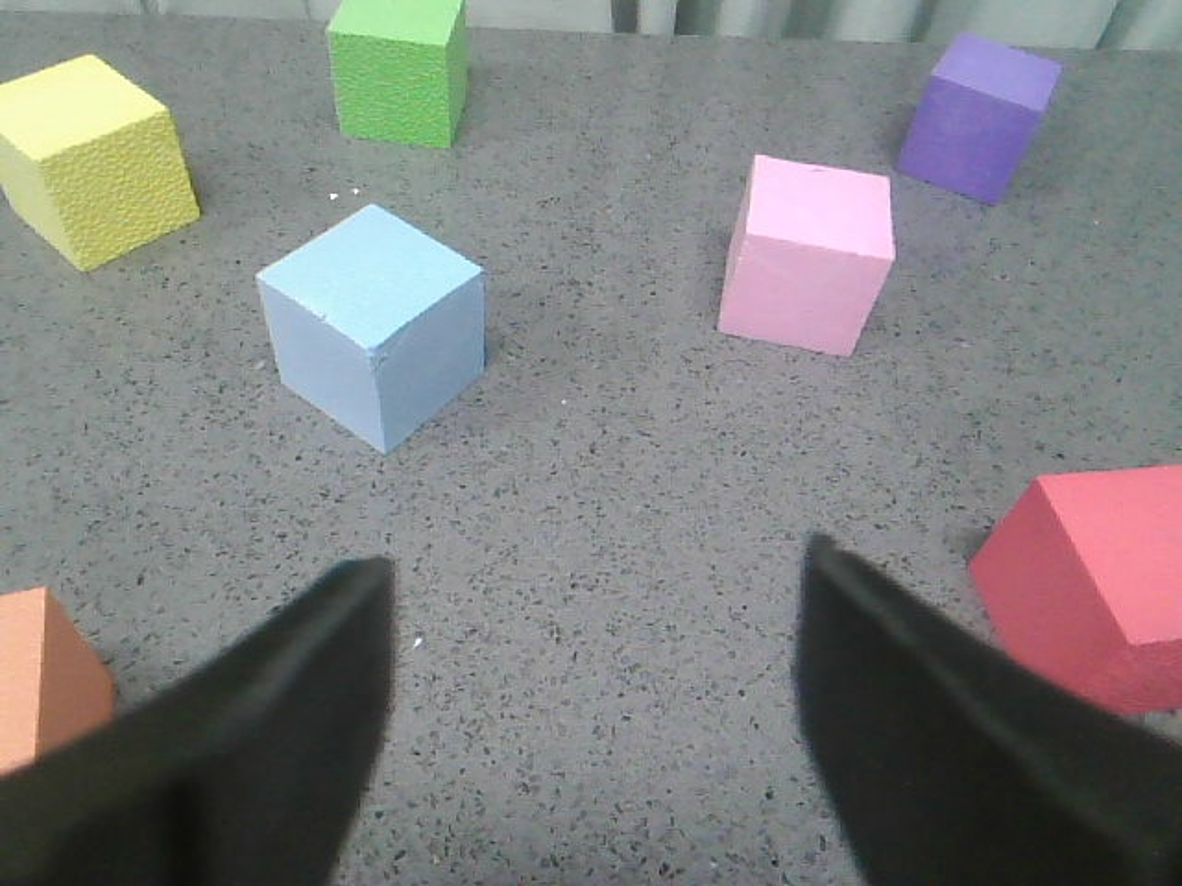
Prompt: If the photo were read like a map with north at the top, which of the yellow cube near 93,165 or the red block near 1077,576 would be further north?
Response: the yellow cube

Prompt: If the hand sits mid-frame, which side of it, left or right, has more room to spare because of the yellow cube near 93,165?
Response: right

Prompt: Towing the red block near 1077,576 and the purple cube near 987,96 away from the lens together, is the red block near 1077,576 the trailing one?
Response: yes

Prompt: If the red block near 1077,576 and the yellow cube near 93,165 are sorted by x with reverse=True, which ends up last, the yellow cube near 93,165 or the red block near 1077,576?
Response: the yellow cube

Prompt: Would the red block near 1077,576 need a longer hook than the purple cube near 987,96 to pull it in to the camera?
Response: no

Prompt: From which side should air be blown at the purple cube near 987,96 to move it toward the photo's middle, right or left?
Response: right

